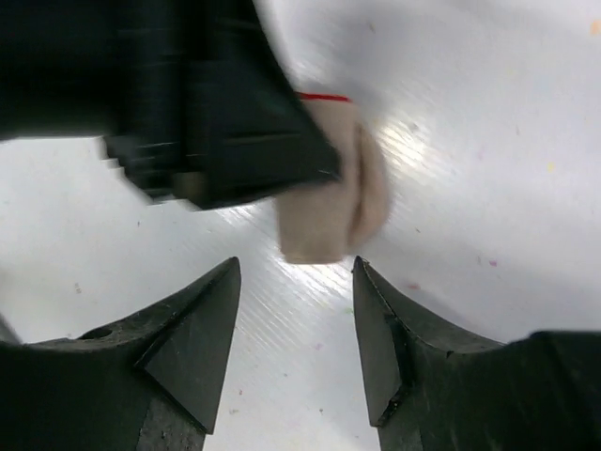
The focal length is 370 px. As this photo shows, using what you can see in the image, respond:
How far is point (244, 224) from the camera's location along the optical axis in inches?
9.40

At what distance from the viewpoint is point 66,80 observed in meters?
0.102

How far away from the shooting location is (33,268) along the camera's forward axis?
32.3 cm

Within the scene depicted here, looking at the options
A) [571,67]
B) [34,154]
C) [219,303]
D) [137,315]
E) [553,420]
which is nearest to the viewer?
[553,420]

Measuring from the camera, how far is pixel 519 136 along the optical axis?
17.8 cm

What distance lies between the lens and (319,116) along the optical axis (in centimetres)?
17.8

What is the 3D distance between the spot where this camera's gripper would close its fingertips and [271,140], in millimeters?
51

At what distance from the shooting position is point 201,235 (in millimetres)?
252

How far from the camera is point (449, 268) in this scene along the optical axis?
0.191 meters

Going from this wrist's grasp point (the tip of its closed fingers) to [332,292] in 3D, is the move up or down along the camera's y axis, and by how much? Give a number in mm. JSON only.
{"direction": "down", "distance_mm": 22}

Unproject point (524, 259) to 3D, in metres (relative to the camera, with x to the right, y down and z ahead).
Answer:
(0.105, 0.018, 0.178)

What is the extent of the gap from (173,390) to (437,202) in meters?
0.157

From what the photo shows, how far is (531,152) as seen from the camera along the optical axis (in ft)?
0.579

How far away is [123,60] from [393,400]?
113 mm

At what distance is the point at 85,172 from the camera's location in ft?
0.973

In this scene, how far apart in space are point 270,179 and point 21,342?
330 millimetres

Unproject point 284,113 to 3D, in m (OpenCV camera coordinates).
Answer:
(-0.009, -0.042, 0.140)

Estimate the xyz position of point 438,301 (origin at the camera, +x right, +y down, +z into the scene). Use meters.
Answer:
(0.068, 0.041, 0.193)

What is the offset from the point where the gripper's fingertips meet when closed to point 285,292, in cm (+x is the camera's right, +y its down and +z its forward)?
(-0.8, 2.4, 7.8)

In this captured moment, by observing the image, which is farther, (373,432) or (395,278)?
(395,278)

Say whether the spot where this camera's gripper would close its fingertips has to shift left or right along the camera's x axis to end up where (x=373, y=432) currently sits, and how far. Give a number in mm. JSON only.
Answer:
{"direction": "right", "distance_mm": 23}

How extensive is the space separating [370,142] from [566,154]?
0.093 metres

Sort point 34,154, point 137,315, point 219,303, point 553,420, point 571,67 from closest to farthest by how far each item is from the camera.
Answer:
point 553,420, point 137,315, point 219,303, point 571,67, point 34,154

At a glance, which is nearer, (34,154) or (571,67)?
(571,67)

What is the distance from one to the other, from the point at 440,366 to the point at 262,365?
7.97 inches

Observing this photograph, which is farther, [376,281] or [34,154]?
[34,154]

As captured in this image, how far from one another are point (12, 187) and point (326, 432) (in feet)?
1.129
